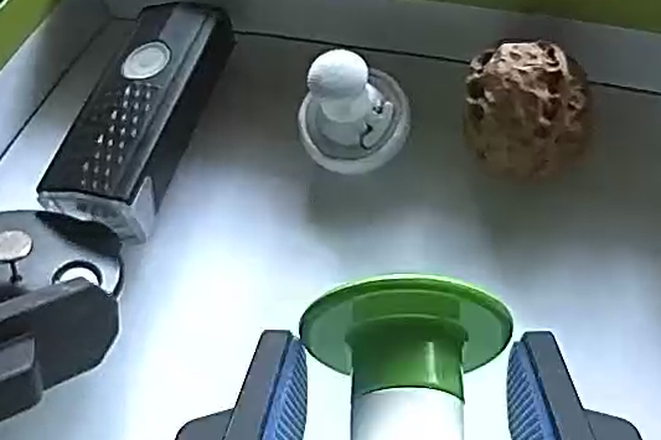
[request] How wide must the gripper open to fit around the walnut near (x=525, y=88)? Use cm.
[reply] 2.6 cm
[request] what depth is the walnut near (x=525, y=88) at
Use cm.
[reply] 15.2 cm
